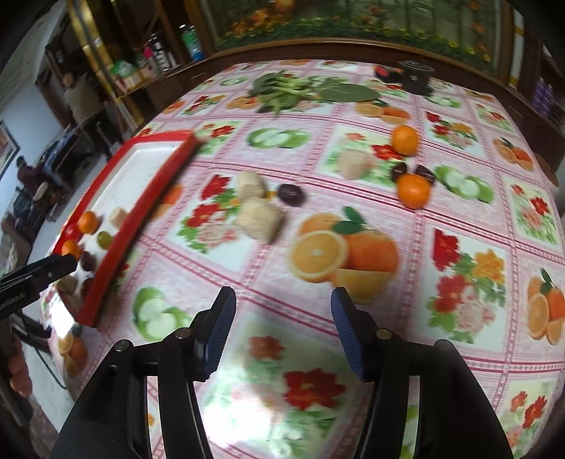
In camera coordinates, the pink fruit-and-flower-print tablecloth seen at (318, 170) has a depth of 215 millimetres.
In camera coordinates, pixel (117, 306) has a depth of 176 millimetres.
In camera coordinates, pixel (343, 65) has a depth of 385 millimetres.
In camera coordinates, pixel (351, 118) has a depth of 258 millimetres.
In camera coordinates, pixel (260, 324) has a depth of 149 millimetres.
